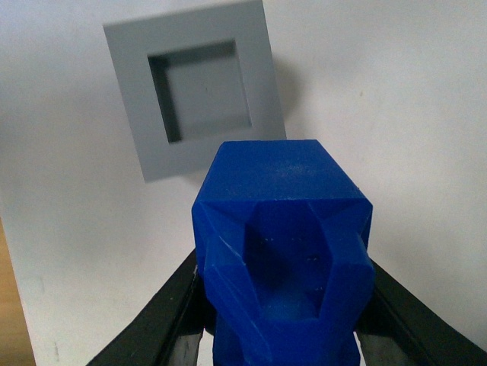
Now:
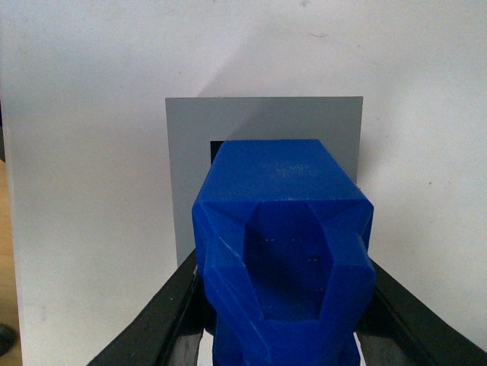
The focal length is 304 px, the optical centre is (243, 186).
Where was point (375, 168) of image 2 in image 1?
[307, 100]
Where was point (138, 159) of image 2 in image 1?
[103, 126]
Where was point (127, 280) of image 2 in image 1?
[113, 238]
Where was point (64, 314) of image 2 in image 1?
[60, 282]
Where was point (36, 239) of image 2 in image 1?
[24, 215]
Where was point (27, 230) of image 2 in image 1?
[14, 208]
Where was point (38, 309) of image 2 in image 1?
[36, 282]
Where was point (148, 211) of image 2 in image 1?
[121, 171]
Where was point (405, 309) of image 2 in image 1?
on the gripper
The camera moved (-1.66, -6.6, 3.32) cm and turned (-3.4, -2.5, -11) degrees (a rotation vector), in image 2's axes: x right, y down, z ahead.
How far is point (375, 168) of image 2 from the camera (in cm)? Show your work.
Same point in image 1: (307, 100)
Lens distortion: small
Corrected for the turn = (307, 100) rotated by (3.4, 2.5, 11) degrees = (340, 95)
Shift in y = 95 - 168 = -73 px
Pixels from centre = 95 - 186 = -91 px
Depth = (focal length * move down - pixels from centre * move ahead) / shift = (304 * (-6.6) - (-91) * 3.32) / (-73) = (-2006.4 - (-302.12)) / (-73) = -1704.28 / (-73) = 23.3 cm
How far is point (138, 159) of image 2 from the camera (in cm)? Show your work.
Same point in image 1: (103, 126)
Lens distortion: small
Corrected for the turn = (103, 126) rotated by (3.4, 2.5, 11) degrees = (132, 84)
Shift in y = 84 - 159 = -75 px
Pixels from centre = 84 - 186 = -102 px
Depth = (focal length * move down - pixels from centre * move ahead) / shift = (304 * (-6.6) - (-102) * 3.32) / (-75) = (-2006.4 - (-338.64)) / (-75) = -1667.76 / (-75) = 22.2 cm
